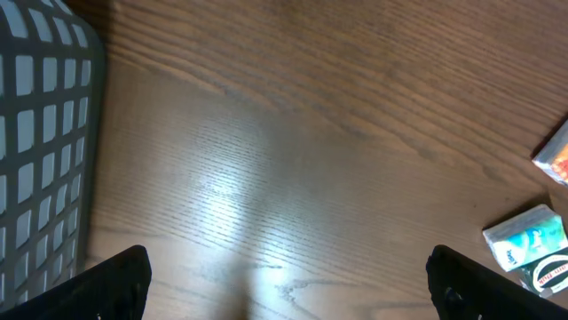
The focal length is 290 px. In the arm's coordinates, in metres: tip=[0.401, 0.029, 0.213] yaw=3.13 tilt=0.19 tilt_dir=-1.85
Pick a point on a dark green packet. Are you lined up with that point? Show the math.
Dark green packet: pixel (543, 275)
Where the gripper would land: (274, 137)
Error right in the image ≈ 0.326 m
Error up in the image ≈ -0.165 m
Image right, in the arm's axes = (cos(yaw), sin(yaw)) = (cos(3.13), sin(3.13)) = (-1.000, 0.012)
Image up, in the arm's axes = (-sin(yaw), cos(yaw)) = (-0.012, -1.000)
Move = error right * image right + error up * image up = 0.326 * (-1.000, 0.012) + (-0.165) * (-0.012, -1.000) = (-0.324, 0.169) m
New position = tip + move = (0.401, 0.029) + (-0.324, 0.169) = (0.077, 0.198) m
Distance to move = sqrt((-0.324)^2 + 0.169^2) = 0.365 m
Lined up (within 0.02 m)? 0.365 >= 0.02, so no
